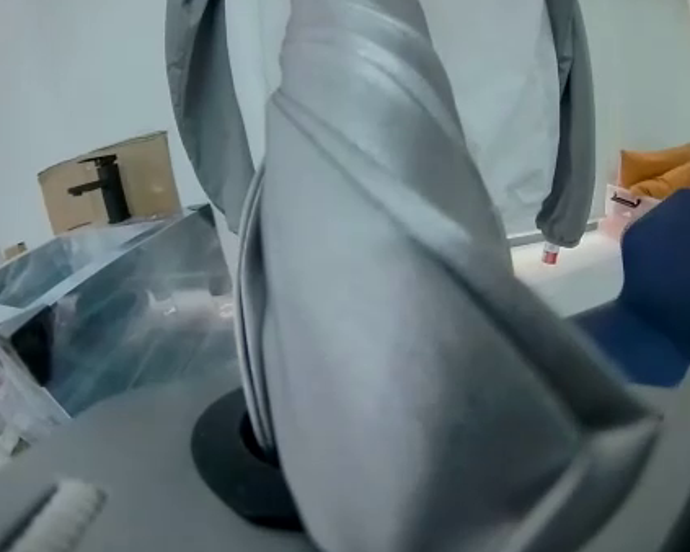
**Question:** What is the distance between the camera and the point at (x=565, y=69)?
**Answer:** 16.0 cm

**Question:** What is the distance between the camera and the point at (x=155, y=271)?
**Answer:** 37.5 cm

**Question:** What is the distance between the camera and the point at (x=553, y=209)?
**Answer:** 27.2 cm

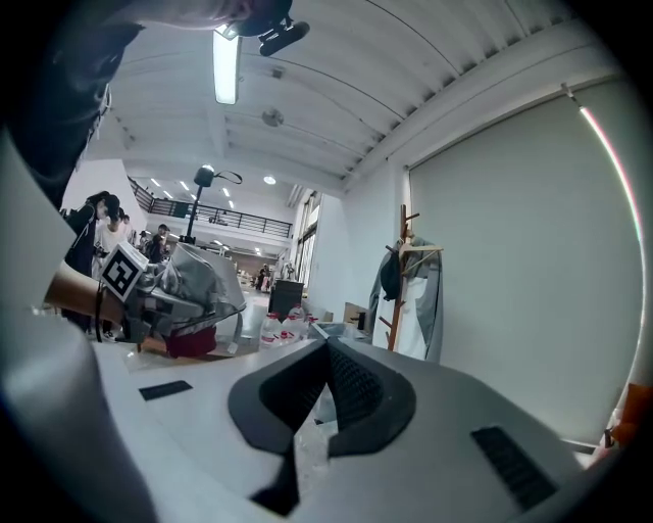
**Question:** What is the distance between the camera and the point at (x=301, y=353)?
**Answer:** 8.3 cm

**Question:** What is the distance between the camera and the rack @ (x=398, y=306)?
**Answer:** 73.4 cm

**Question:** What is the distance between the camera and the point at (x=323, y=244)?
**Answer:** 315.2 cm

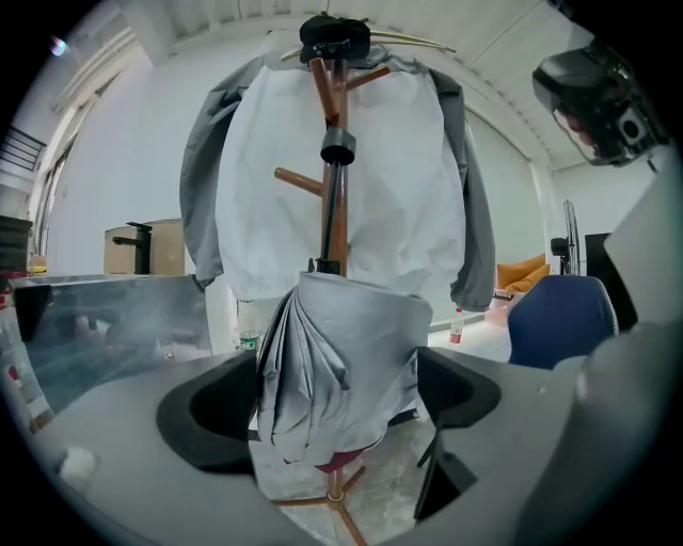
**Question:** What is the distance between the camera and the wooden coat rack @ (x=301, y=180)?
**Answer:** 20.0 cm

**Question:** What is the distance between the camera and the point at (x=460, y=217)?
**Answer:** 21.9 cm

**Question:** What is the distance between the camera and the point at (x=228, y=188)?
**Answer:** 17.3 cm

